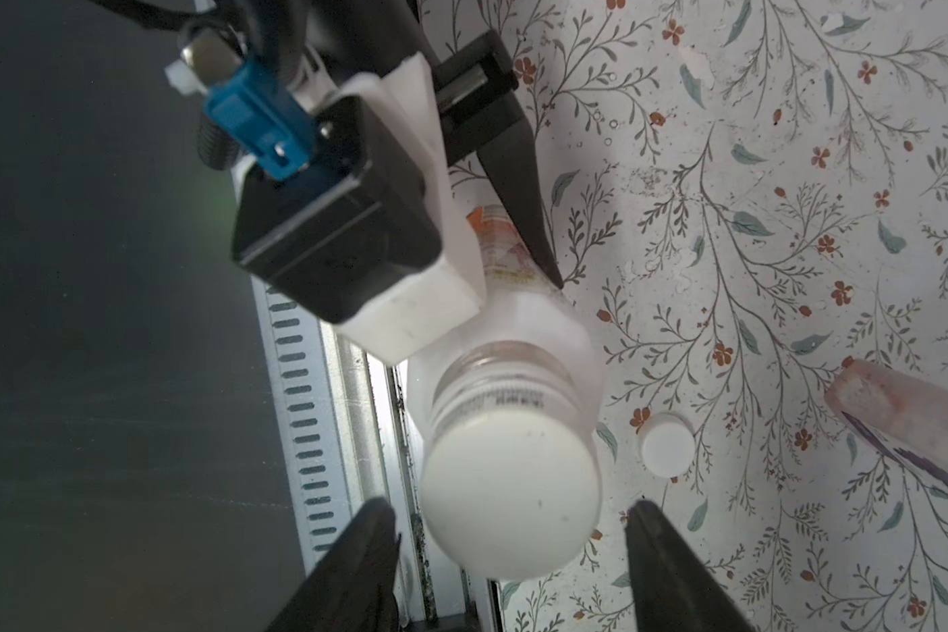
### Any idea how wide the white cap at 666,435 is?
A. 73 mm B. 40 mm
B

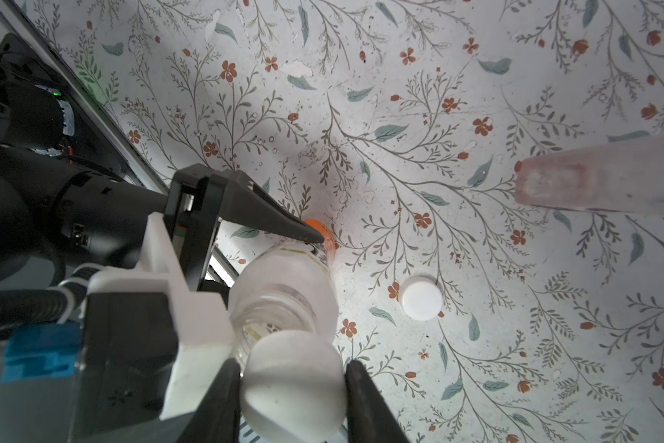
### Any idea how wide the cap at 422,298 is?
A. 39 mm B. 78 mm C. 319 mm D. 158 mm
A

